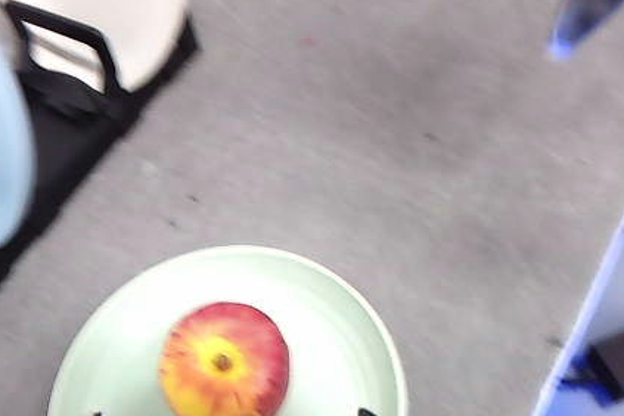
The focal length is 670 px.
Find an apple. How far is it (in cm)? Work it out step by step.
Position in the image: (224, 356)
Opposite edges: (160, 369), (288, 369)
Span in the image = 288 − 160 = 128 px
Actual span ≈ 6.5 cm
Distance = focal length × actual span / span in the image = 670 × 6.5 / 128 = 34.0 cm
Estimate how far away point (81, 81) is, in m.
0.518
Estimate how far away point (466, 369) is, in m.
0.378
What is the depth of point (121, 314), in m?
0.423
